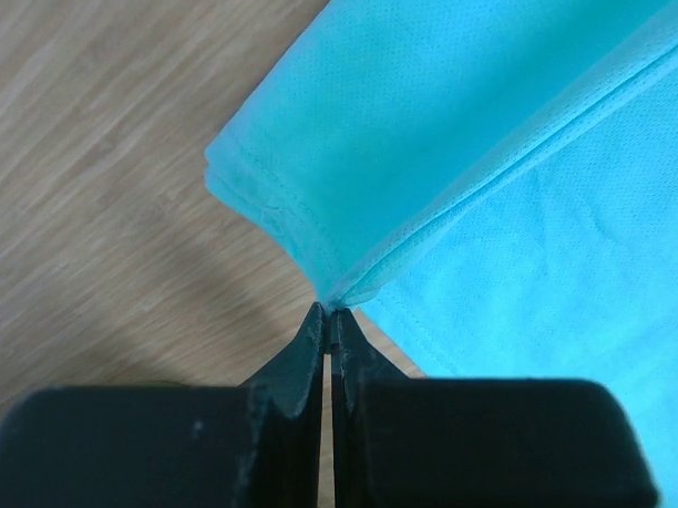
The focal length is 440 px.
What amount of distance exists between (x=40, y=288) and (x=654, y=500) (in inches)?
10.91

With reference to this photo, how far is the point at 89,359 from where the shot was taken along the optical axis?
0.26 meters

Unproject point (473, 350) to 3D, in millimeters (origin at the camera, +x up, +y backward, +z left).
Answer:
(-47, -209, -65)

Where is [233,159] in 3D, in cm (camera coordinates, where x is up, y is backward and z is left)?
(3.9, -18.2, 4.4)

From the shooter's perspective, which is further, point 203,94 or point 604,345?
point 604,345

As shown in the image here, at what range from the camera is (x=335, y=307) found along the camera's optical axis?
0.15 metres

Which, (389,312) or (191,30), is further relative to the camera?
(389,312)

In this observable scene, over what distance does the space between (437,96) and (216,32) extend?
86 mm

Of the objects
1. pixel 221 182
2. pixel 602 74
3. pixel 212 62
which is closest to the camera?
pixel 602 74

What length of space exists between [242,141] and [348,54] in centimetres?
5.4

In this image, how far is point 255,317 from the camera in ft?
0.73

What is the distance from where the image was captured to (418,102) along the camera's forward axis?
0.535 feet

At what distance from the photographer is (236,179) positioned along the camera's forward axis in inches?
7.30

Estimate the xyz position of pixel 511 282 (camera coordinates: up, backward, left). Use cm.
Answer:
(-1.3, -19.0, -7.5)

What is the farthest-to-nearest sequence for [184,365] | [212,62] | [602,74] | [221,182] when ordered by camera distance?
[184,365]
[221,182]
[212,62]
[602,74]

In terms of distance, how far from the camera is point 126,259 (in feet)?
0.71

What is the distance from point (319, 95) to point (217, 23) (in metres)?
0.04

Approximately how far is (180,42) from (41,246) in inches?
5.22

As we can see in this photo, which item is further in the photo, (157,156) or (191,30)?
(157,156)

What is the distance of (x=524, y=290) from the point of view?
0.626 feet

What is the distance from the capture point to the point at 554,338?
0.660 ft

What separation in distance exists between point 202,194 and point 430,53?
0.364ft

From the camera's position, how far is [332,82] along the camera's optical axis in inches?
6.42
